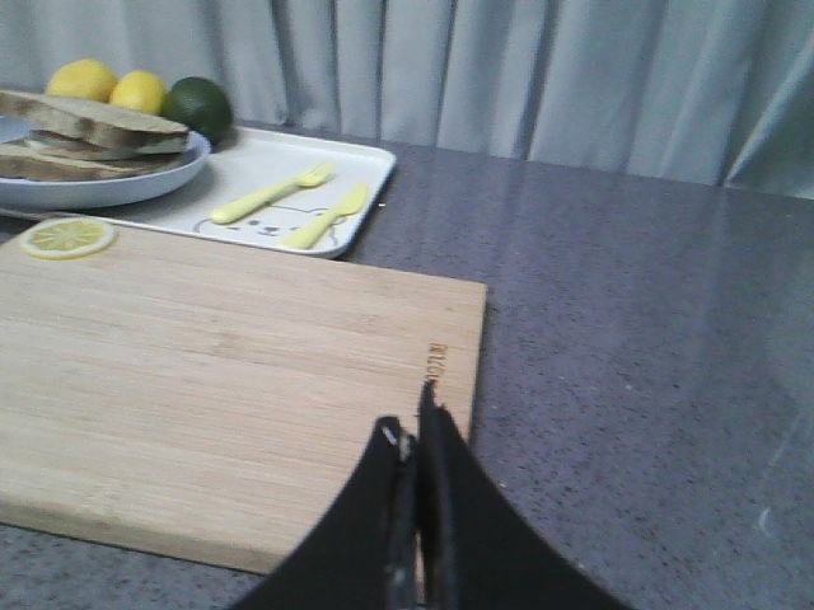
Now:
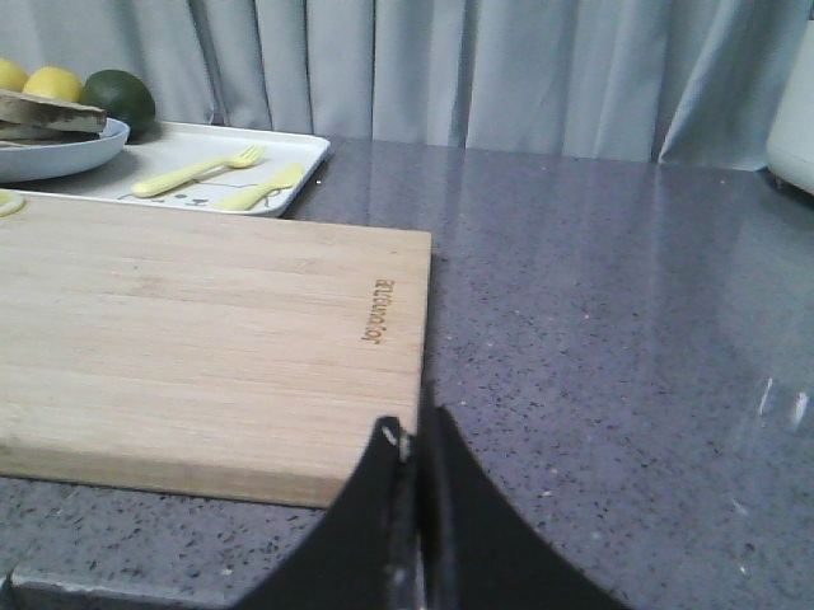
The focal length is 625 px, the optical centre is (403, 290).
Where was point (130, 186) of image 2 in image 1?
[209, 209]
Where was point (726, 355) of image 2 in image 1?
[761, 444]
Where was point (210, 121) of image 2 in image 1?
[282, 121]
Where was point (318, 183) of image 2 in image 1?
[381, 206]
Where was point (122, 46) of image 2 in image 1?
[205, 45]
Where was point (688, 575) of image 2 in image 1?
out of view
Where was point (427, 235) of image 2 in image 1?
[482, 287]
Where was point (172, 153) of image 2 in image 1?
[247, 165]
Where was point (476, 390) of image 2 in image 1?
[515, 470]
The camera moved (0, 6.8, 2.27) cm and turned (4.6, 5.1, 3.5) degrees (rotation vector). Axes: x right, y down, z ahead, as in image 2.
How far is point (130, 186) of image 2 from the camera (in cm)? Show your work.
In image 1: (209, 209)
Lens distortion: small
Corrected for the turn = (209, 209) rotated by (-4.6, -5.1, -3.5) degrees = (144, 272)
Shift in y = 272 − 186 = 86 px
Pixels from centre = 272 − 290 = -18 px
Depth = (focal length × move down − pixels from centre × move ahead) / shift = (625 × 6.8 − (-18) × 2.27) / 86 = (4250 − (-40.86)) / 86 = 4290.86 / 86 = 49.9 cm
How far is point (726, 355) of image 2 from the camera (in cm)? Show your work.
In image 1: (761, 444)
Lens distortion: small
Corrected for the turn = (761, 444) rotated by (-4.6, -5.1, -3.5) degrees = (707, 470)
Shift in y = 470 − 355 = 115 px
Pixels from centre = 470 − 290 = 180 px
Depth = (focal length × move down − pixels from centre × move ahead) / shift = (625 × 6.8 − 180 × 2.27) / 115 = (4250 − 408.6) / 115 = 3841.4 / 115 = 33.4 cm
